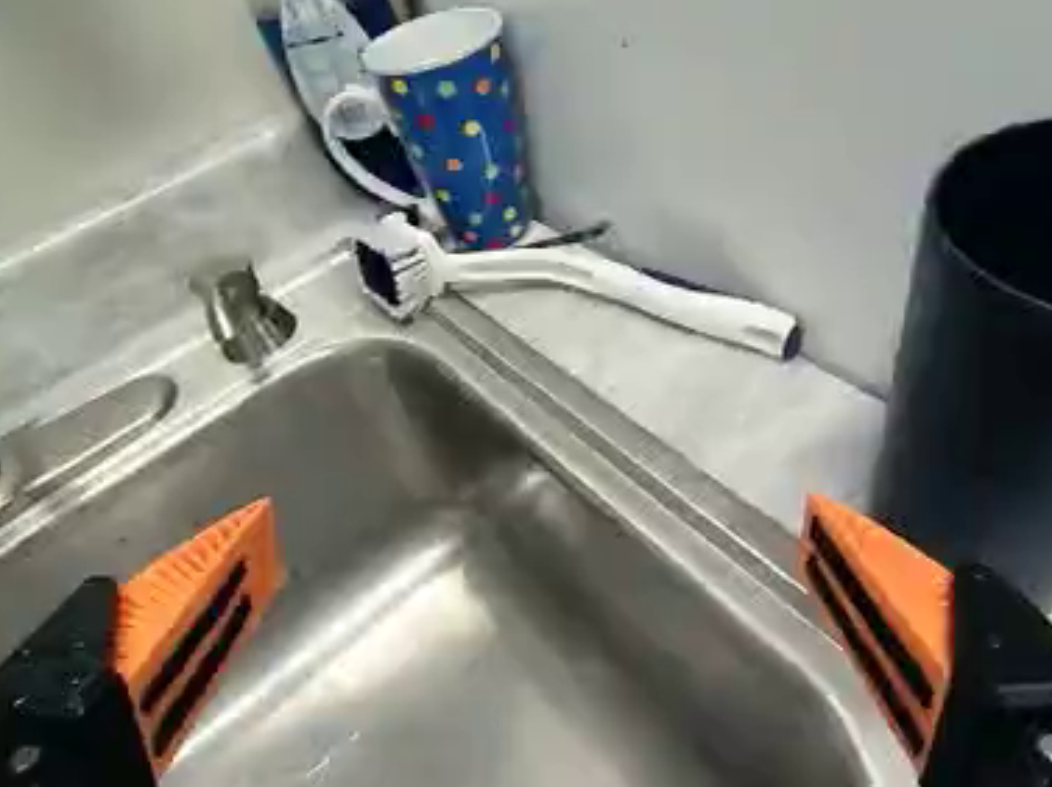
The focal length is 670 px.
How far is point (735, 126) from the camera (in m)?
0.317
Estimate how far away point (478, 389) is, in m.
0.398
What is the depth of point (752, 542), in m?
0.294
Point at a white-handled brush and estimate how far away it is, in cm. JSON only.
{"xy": [406, 269], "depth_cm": 42.3}
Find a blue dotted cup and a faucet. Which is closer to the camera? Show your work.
Blue dotted cup: pixel (442, 71), depth ≈ 38.0 cm
Faucet: pixel (249, 325), depth ≈ 44.8 cm
Comparison: 38.0 < 44.8
Closer to the camera: blue dotted cup
